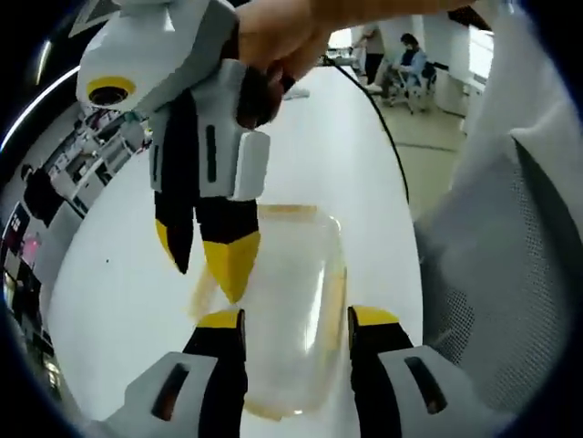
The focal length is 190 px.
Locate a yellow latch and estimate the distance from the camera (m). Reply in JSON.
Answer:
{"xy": [199, 294], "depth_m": 0.215}

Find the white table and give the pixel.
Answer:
(109,301)

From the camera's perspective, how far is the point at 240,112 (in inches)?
3.18

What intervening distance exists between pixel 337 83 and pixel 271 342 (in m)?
1.00

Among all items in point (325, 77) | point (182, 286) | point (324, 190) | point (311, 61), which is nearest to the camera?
point (311, 61)

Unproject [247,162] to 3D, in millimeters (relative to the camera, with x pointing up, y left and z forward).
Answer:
(25, 22, 81)

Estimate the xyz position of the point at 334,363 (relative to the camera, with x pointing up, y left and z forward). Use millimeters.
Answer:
(-139, -37, 147)

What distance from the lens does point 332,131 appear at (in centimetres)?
41.3

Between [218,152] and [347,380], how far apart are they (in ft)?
0.69

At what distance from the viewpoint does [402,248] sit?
0.693 ft

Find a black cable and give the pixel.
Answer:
(391, 139)

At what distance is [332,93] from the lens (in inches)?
24.87

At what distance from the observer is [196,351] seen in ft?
0.19

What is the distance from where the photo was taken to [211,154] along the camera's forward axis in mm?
81

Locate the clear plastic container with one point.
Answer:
(296, 292)

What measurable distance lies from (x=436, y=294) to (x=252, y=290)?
0.725 ft

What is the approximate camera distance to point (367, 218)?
248mm

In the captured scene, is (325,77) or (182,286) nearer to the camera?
(182,286)

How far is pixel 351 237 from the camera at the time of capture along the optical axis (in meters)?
0.23

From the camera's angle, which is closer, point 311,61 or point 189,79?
point 189,79

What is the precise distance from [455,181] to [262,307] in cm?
27.6
